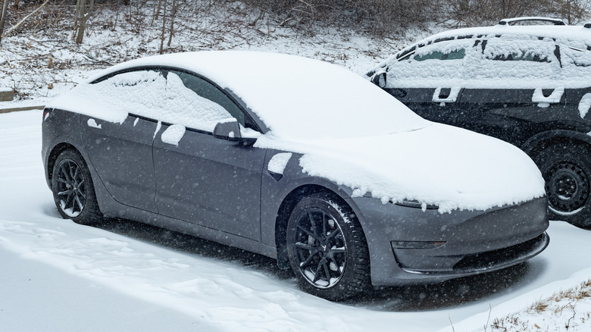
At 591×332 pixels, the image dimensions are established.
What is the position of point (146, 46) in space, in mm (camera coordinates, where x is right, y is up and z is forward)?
(-3547, 2843, 16500)

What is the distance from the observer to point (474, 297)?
462cm

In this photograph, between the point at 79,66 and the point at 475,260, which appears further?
the point at 79,66

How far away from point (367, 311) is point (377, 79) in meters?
3.77

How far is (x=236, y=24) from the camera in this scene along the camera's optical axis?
19062 mm

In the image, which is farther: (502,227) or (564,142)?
(564,142)

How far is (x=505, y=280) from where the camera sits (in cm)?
492

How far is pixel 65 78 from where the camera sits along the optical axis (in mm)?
13430

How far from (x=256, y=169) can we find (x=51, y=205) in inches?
115

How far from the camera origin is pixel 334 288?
14.5ft

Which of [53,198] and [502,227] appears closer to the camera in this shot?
[502,227]

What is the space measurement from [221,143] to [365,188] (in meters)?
1.26

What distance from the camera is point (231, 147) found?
4.97m

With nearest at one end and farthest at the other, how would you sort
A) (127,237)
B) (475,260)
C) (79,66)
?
(475,260)
(127,237)
(79,66)

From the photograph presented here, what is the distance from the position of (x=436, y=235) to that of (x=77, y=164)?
338 cm

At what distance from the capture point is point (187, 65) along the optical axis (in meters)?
5.54

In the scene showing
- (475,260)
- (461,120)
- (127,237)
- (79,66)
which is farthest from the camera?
(79,66)

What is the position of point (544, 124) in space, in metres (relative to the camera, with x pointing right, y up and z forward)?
(2.29, 0.38, 6.38)

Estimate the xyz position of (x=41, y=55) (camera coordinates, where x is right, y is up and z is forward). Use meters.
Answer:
(-5.30, 2.30, 14.44)

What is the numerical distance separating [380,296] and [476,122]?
9.17ft

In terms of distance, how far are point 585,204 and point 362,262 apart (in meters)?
2.85

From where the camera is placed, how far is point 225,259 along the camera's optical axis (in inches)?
212

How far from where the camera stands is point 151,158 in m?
5.44
